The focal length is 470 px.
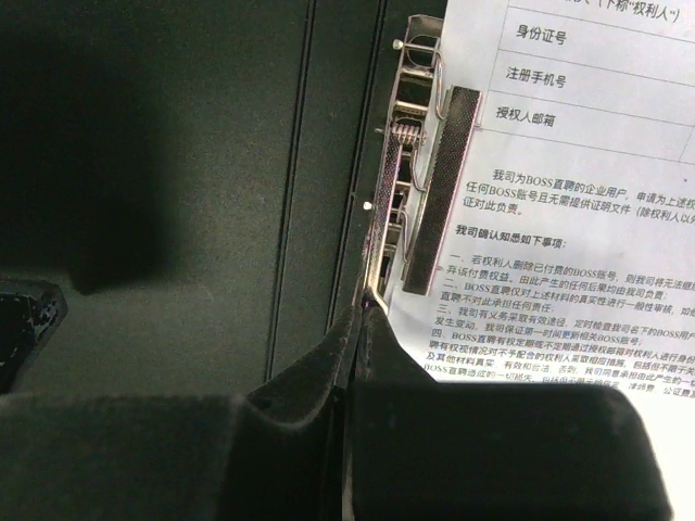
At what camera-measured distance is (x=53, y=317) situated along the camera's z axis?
6.28 inches

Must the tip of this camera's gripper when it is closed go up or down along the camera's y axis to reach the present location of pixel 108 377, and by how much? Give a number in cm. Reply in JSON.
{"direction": "down", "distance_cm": 2.7}

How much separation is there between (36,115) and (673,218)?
0.679ft

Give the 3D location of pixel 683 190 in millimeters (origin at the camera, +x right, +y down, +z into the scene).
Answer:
(112, -23, 148)

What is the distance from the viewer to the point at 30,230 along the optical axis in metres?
0.16

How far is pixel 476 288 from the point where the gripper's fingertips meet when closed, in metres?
0.04

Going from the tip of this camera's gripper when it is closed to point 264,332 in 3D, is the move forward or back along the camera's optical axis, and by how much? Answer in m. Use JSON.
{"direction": "forward", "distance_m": 0.027}

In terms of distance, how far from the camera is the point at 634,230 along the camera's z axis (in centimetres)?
15.4

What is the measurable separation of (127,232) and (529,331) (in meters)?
0.14

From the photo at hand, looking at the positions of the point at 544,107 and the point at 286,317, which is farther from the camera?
the point at 286,317

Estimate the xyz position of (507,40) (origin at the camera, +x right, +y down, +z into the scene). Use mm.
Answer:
(46, -63, 131)

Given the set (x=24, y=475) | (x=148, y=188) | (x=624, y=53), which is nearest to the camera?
(x=24, y=475)

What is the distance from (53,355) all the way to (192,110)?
10.9 centimetres

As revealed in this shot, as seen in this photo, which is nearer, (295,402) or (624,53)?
(295,402)

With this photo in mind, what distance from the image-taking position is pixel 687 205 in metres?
0.15

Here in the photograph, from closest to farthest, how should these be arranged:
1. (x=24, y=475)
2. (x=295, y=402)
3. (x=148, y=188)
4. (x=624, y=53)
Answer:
1. (x=24, y=475)
2. (x=295, y=402)
3. (x=624, y=53)
4. (x=148, y=188)

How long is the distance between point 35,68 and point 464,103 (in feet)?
0.41

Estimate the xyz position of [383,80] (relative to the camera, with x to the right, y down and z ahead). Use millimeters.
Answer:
(11, -54, 140)

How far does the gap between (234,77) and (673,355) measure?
0.615 ft

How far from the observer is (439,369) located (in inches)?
7.00

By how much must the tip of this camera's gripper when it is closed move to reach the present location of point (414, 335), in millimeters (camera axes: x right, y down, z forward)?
(19, 10, 23)

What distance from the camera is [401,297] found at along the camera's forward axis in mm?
166

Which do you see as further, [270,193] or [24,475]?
[270,193]

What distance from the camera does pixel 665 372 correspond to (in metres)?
0.18

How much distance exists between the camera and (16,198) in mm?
158

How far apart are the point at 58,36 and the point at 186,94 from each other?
37mm

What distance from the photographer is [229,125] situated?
0.481ft
